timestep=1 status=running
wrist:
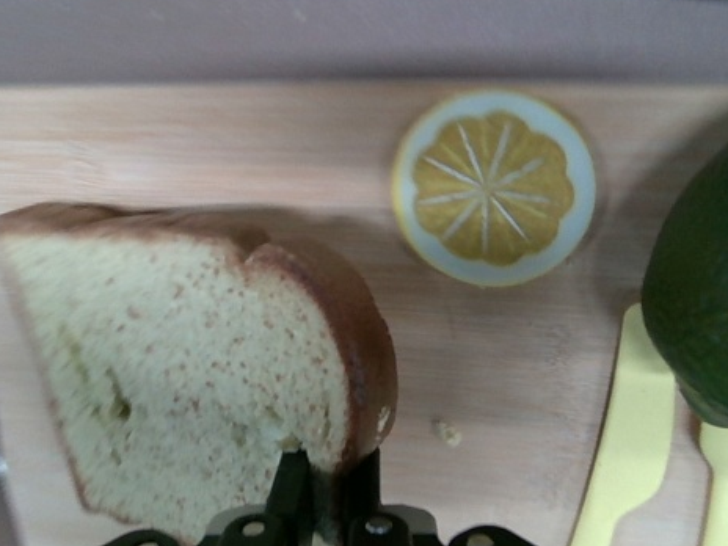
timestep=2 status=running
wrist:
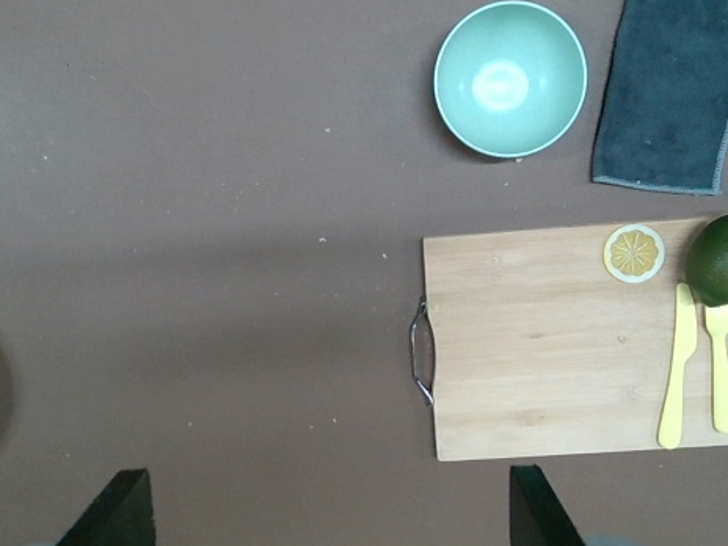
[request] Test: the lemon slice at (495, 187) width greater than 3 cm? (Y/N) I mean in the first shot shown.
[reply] Y
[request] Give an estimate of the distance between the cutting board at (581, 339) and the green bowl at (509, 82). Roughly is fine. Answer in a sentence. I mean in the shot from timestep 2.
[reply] Measured in 3D, the distance from the cutting board at (581, 339) to the green bowl at (509, 82) is 26 cm.
